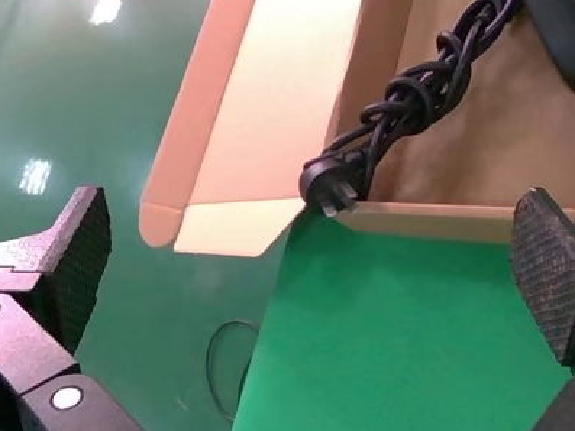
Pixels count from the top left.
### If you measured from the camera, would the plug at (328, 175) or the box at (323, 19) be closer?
plug

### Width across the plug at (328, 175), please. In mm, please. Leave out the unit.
35

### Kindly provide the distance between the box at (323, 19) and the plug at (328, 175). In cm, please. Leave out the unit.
18.9

